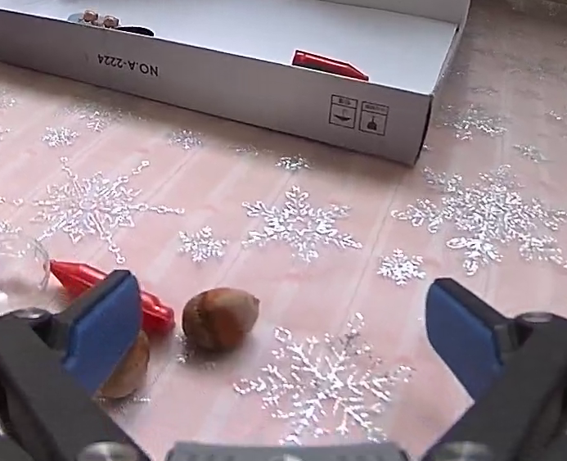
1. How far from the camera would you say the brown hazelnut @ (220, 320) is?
Around 177mm.
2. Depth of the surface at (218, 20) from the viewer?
The depth is 409mm.
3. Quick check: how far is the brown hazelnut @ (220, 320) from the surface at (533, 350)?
Roughly 109mm in a straight line.
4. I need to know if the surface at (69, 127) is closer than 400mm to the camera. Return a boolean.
true
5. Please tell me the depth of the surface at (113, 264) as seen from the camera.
Roughly 207mm.
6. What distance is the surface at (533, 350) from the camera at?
I'd say 83mm.
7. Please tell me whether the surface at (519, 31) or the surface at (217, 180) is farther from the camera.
The surface at (519, 31), I'd say.
